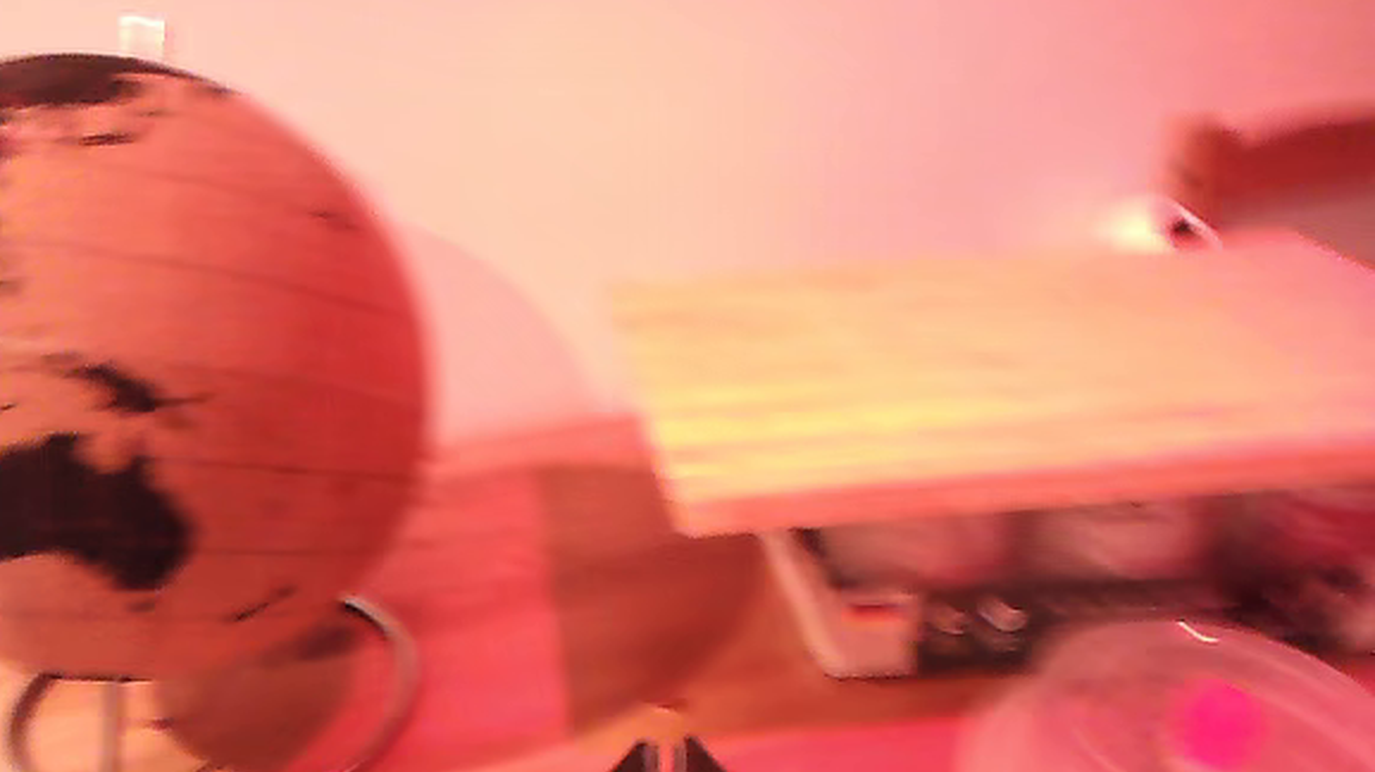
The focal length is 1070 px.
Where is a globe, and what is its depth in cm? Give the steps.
Position in the image: (144, 360)
Edge pixels: (139, 63), (139, 677)
Span in pixels = 677 - 63 = 614 px
Physical span: about 22.4 cm
Distance from the camera = focal length * physical span / span in pixels = 1070 * 22.4 / 614 = 39.0 cm
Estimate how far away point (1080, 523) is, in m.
0.53
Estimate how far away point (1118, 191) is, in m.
0.84
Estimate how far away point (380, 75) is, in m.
0.67
